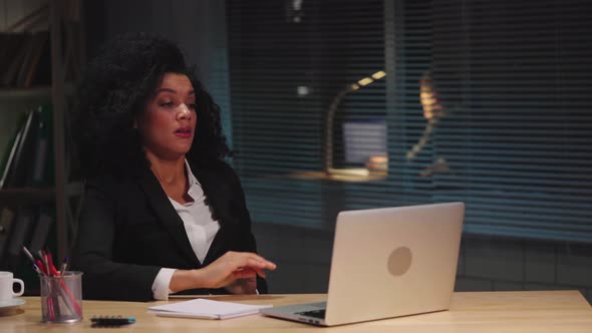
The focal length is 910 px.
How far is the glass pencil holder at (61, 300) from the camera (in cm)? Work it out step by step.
Opposite edges: (67, 271), (67, 322)
Physical size ≈ 12.2 cm
Apparent size = 322 - 271 = 51 px
Depth = focal length · physical size / apparent size = 910 · 12.2 / 51 = 217.7 cm
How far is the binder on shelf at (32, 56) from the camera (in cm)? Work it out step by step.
Opposite edges: (43, 32), (21, 88)
Physical size ≈ 28.5 cm
Apparent size = √((43 - 21)² + (88 - 32)²) = 60 px
Depth = focal length · physical size / apparent size = 910 · 28.5 / 60 = 432.2 cm
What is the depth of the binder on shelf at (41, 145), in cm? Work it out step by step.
Opposite edges: (49, 105), (39, 185)
Physical size ≈ 39.1 cm
Apparent size = √((49 - 39)² + (185 - 105)²) = 81 px
Depth = focal length · physical size / apparent size = 910 · 39.1 / 81 = 439.3 cm
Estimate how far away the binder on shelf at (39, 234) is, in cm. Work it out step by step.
Opposite edges: (48, 212), (35, 251)
Physical size ≈ 20.2 cm
Apparent size = √((48 - 35)² + (251 - 212)²) = 41 px
Depth = focal length · physical size / apparent size = 910 · 20.2 / 41 = 448.3 cm
